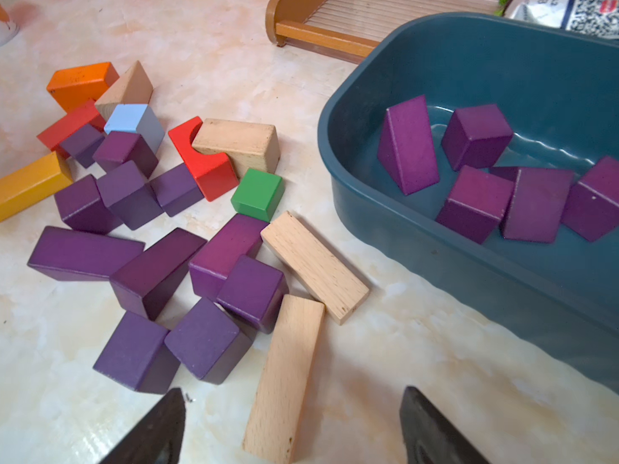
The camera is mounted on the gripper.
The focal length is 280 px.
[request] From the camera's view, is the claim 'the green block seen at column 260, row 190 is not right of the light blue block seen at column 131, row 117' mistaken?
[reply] Yes.
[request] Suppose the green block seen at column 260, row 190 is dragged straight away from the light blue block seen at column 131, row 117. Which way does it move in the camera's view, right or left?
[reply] Right.
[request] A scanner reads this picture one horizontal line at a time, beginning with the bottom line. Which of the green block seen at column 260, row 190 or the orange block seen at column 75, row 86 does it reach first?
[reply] The green block.
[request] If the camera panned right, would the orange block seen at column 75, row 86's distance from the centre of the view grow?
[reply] Yes.
